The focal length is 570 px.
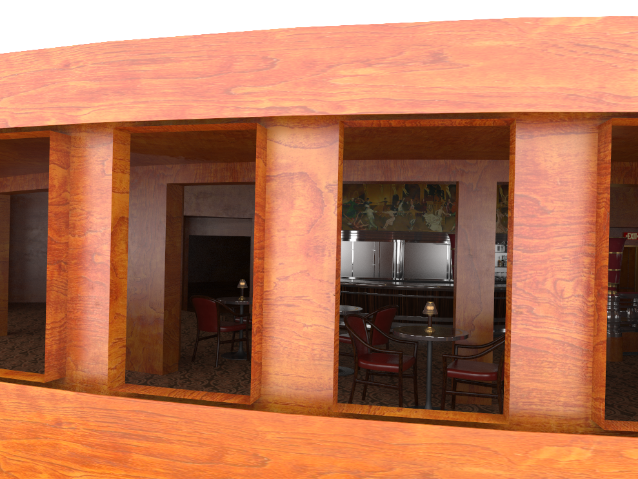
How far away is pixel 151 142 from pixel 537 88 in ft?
10.5

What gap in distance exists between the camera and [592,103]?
259 centimetres

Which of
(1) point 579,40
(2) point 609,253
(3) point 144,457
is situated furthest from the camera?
(2) point 609,253

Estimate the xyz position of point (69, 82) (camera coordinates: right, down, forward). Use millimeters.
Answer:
(-1370, -864, 3167)

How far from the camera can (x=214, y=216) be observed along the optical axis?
13939 mm

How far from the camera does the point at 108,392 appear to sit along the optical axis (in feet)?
10.9

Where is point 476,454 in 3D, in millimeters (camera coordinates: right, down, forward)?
(731, 999, 2640)

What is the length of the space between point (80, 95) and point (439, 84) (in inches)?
75.6

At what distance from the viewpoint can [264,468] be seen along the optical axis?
2829 mm

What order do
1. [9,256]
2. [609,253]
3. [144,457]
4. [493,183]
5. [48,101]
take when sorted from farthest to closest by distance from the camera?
[9,256] > [609,253] > [493,183] > [48,101] > [144,457]

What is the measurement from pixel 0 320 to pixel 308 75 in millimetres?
7434

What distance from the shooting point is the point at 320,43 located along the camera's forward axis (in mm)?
2795

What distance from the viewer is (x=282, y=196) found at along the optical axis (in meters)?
3.05

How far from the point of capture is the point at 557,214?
2812 mm

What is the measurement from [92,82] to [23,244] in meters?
11.0

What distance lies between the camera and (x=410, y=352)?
25.3 feet

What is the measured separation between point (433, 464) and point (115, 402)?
168cm

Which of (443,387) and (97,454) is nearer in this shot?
(97,454)

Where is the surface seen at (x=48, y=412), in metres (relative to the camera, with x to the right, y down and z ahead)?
(-1.51, 0.96, 3.19)

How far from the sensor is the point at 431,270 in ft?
49.1

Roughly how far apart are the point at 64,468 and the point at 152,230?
337 cm

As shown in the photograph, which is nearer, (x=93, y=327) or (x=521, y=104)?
(x=521, y=104)

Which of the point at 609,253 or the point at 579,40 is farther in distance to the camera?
the point at 609,253
